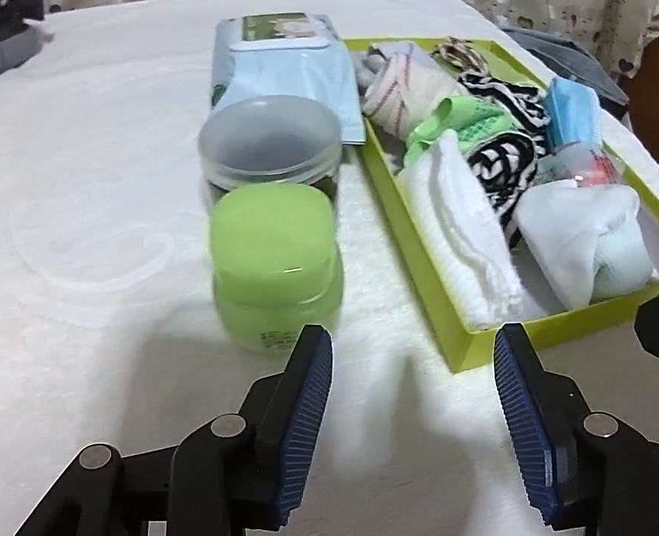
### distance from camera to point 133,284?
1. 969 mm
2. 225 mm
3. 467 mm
2

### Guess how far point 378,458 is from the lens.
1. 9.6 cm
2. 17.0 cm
2

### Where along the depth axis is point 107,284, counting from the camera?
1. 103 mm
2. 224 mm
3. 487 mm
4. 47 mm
2

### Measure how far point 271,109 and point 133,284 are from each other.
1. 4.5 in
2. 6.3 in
1

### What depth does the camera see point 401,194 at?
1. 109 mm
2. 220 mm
2

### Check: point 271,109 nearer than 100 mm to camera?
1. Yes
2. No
2

